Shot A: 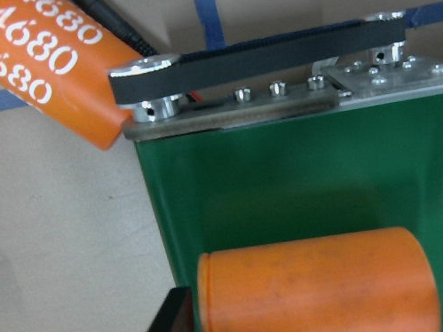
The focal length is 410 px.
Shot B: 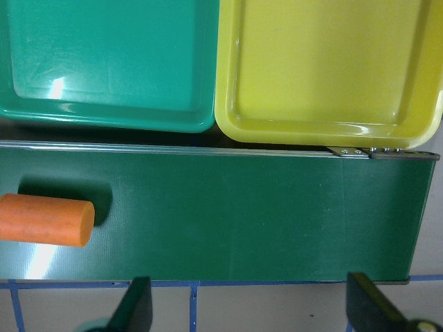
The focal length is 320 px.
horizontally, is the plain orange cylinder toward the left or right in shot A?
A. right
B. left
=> A. right
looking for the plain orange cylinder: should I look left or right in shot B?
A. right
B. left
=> B. left
